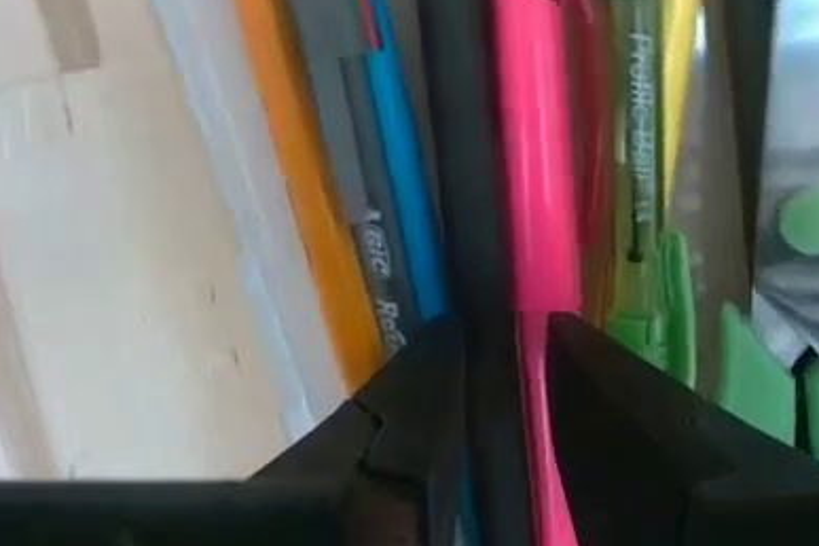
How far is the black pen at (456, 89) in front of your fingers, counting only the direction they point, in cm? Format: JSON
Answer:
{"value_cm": 1.1}
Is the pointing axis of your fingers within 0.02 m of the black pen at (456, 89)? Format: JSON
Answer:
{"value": false}
